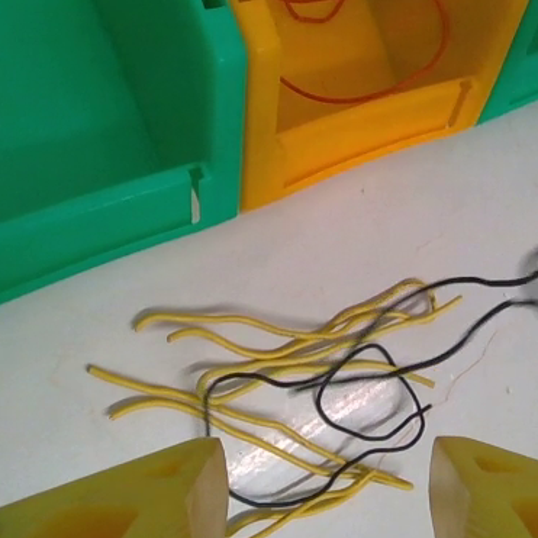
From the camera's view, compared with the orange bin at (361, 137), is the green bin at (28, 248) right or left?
left
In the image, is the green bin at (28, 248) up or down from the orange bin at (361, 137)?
down
